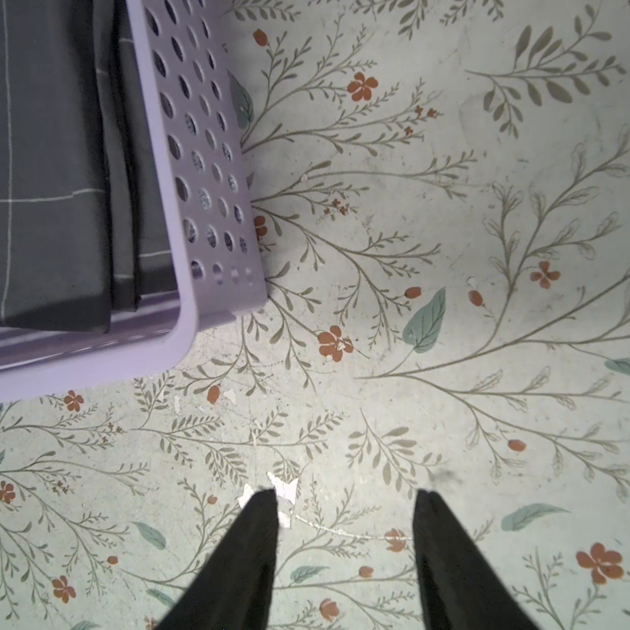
<question>From where this photo was taken, how far away is the basket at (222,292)?</question>
<answer>5.5in</answer>
<question>how much sideways and how much vertical for the gripper to target the basket</question>
<answer>left by 2.0in, up by 1.2in</answer>
